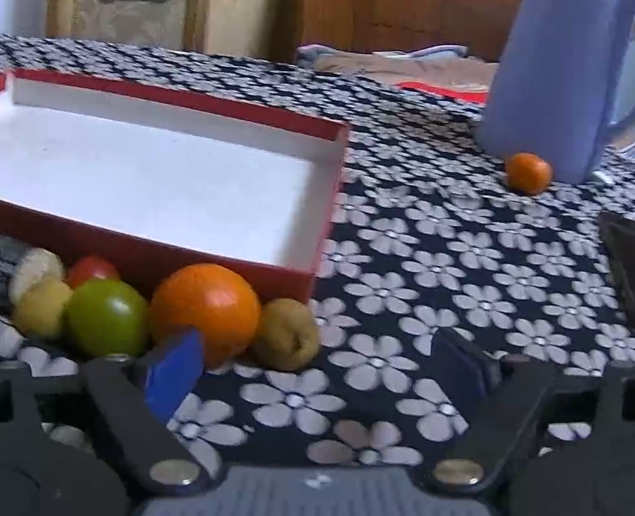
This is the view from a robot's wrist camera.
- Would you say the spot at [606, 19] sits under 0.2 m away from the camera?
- no
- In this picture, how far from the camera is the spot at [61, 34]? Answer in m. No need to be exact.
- ~0.89 m
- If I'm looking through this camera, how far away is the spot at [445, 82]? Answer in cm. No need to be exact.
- ~124 cm
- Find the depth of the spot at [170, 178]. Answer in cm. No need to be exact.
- ~31 cm
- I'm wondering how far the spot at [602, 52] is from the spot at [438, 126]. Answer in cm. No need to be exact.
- ~21 cm
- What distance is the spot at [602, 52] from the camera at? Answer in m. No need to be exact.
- ~0.40 m
